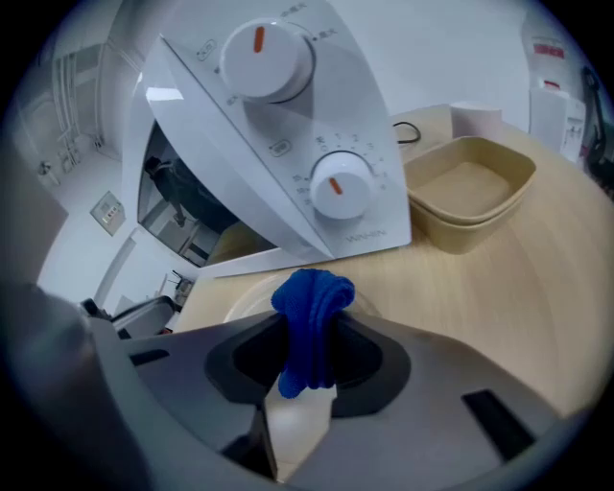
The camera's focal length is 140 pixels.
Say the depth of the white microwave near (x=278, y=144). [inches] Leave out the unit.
2.9
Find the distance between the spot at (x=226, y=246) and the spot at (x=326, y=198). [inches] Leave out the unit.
6.6
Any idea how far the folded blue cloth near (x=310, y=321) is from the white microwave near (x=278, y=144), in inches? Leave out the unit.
4.3
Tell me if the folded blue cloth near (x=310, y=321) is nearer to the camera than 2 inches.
no
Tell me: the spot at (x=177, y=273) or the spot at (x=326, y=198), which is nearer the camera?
spot at (x=326, y=198)
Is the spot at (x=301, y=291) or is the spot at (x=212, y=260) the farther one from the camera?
spot at (x=212, y=260)
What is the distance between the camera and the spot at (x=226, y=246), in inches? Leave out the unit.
7.4
